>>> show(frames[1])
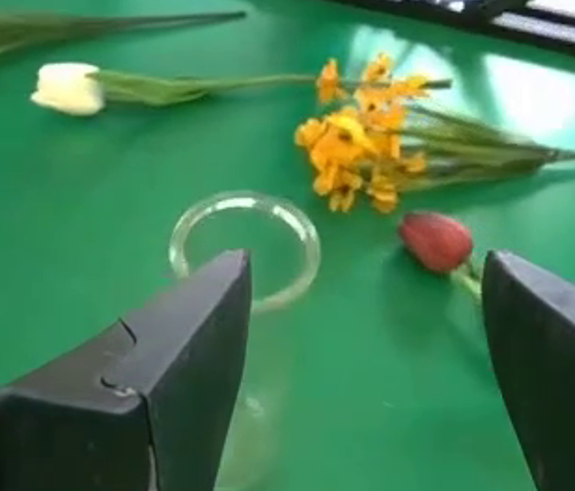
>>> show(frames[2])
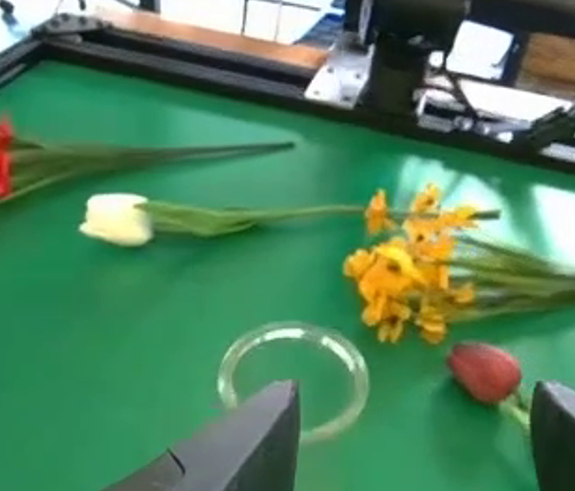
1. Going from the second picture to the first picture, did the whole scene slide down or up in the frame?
up
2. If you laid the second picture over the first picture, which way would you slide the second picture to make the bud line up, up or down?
up
